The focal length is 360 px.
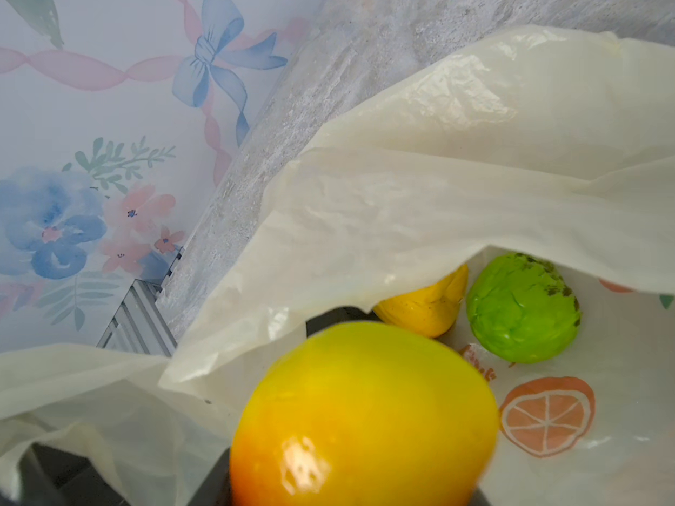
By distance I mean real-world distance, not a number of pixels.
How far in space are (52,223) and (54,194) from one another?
3.7cm

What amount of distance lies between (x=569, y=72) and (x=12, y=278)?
0.62 metres

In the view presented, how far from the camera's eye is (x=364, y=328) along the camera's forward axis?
0.08 meters

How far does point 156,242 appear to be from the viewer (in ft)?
1.91

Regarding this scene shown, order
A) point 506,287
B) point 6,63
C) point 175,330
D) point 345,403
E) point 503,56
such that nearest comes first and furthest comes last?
point 345,403, point 503,56, point 506,287, point 6,63, point 175,330

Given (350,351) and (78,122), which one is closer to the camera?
(350,351)

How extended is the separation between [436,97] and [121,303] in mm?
575

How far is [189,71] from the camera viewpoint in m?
0.50

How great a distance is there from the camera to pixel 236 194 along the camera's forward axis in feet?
1.65

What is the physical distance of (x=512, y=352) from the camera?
0.772ft

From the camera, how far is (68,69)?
413 mm

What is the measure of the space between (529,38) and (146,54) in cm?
44.4

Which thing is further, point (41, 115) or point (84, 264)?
point (84, 264)

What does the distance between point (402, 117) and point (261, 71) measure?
40.2 centimetres

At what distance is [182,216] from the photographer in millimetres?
589

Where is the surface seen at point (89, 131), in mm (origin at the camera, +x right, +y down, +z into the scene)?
(-307, -141, 452)

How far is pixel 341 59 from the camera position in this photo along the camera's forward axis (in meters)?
0.46

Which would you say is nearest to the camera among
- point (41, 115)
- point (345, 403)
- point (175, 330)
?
point (345, 403)

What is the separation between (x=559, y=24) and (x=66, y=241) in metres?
0.61

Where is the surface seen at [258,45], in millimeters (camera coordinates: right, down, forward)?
(-119, -290, 549)

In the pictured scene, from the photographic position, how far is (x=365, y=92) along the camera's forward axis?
0.42m

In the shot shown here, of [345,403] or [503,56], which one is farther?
[503,56]

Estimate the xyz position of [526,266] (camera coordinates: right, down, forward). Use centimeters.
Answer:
(12.0, 0.9, 23.3)
